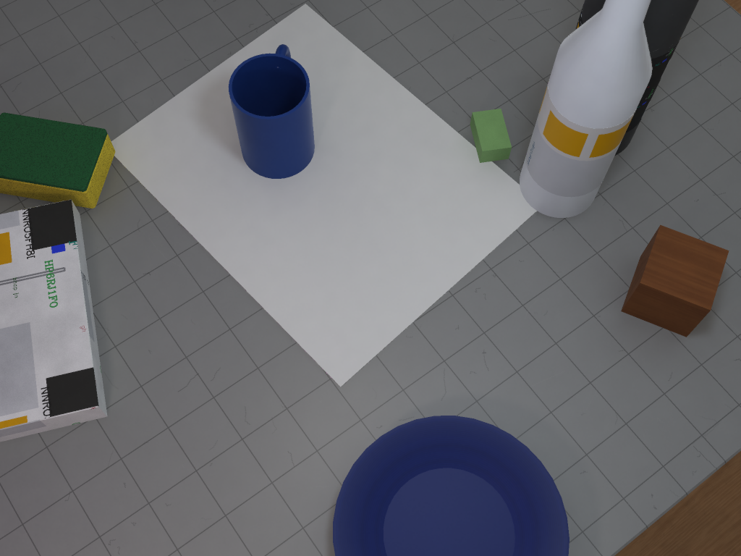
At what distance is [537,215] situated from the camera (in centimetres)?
87.3

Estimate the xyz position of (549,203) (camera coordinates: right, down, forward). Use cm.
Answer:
(17.0, -7.0, 85.0)

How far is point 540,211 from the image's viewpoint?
2.853ft

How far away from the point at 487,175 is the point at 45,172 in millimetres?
423

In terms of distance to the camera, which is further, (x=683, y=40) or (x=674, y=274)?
(x=683, y=40)

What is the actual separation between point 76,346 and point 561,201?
1.501 feet

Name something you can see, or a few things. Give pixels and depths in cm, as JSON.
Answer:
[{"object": "sponge", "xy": [53, 159], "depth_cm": 84.5}, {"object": "block", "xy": [490, 135], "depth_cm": 88.3}]

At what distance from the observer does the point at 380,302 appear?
0.829 meters

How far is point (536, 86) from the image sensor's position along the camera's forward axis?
938mm

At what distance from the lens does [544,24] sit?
38.33 inches

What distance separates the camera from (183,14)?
974mm

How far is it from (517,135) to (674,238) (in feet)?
0.661

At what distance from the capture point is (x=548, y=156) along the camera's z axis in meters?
0.792

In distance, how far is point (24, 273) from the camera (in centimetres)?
80.7

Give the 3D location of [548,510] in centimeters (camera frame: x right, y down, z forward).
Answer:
(14.6, 19.0, 73.6)

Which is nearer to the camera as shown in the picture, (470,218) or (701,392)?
(701,392)

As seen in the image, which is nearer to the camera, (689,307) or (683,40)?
(689,307)

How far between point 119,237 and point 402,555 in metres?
0.395
